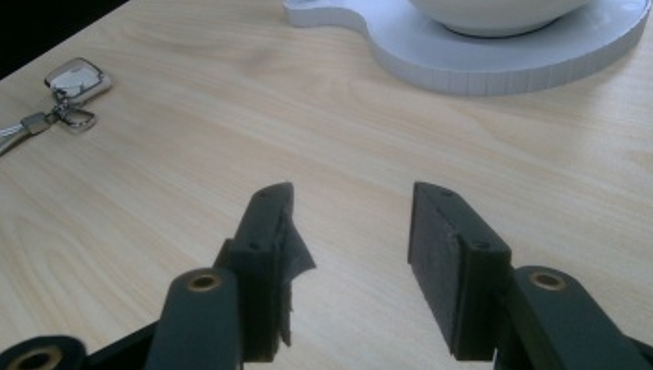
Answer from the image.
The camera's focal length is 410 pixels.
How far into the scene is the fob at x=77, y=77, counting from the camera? Approximately 34.1 centimeters.
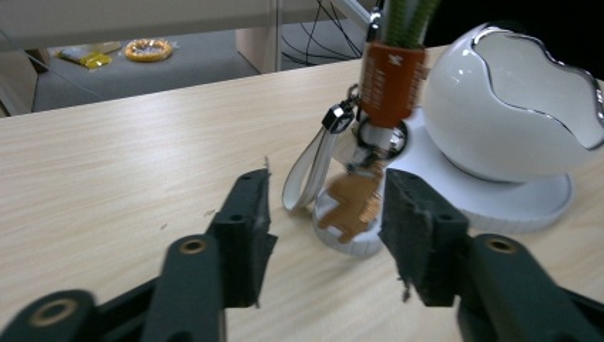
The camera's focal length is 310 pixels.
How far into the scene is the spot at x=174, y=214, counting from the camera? Approximately 22.6 centimeters.
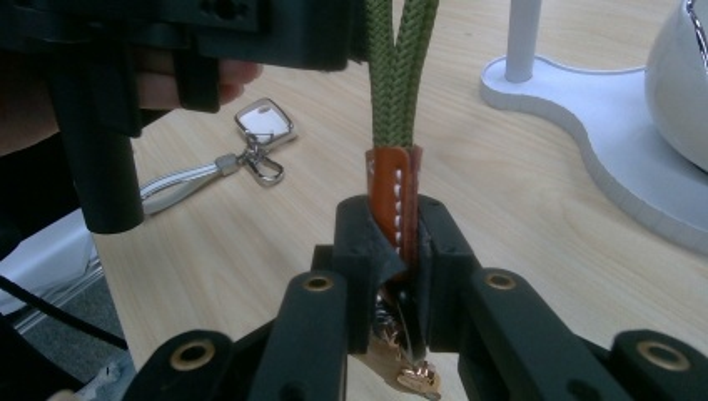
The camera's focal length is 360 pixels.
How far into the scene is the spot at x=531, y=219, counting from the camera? Approximately 22.1 centimeters.
